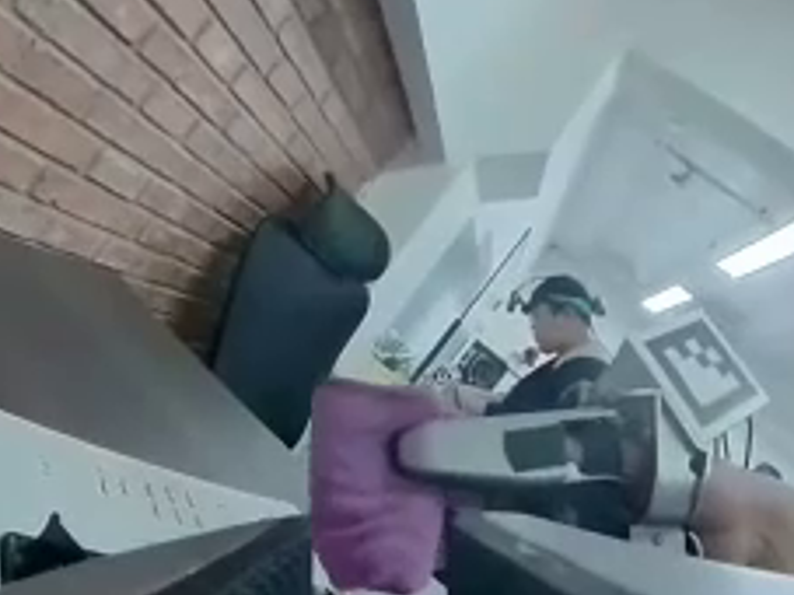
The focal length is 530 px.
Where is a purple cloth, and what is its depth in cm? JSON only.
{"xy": [379, 526], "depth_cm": 20.9}
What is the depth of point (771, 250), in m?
3.092
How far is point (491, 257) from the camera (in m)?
2.603
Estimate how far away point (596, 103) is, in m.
1.626
